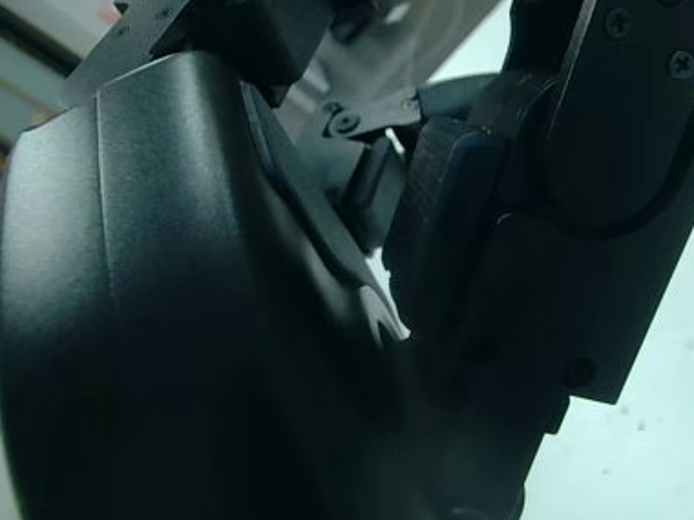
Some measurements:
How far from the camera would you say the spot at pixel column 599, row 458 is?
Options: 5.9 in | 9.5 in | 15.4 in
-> 9.5 in
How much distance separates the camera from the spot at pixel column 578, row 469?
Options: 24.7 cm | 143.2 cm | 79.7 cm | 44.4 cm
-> 24.7 cm
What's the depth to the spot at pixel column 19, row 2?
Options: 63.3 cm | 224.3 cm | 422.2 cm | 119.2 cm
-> 422.2 cm
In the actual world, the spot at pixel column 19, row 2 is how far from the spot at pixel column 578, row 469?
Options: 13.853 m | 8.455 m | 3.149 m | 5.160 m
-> 5.160 m
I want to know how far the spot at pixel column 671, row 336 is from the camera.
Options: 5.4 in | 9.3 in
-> 9.3 in
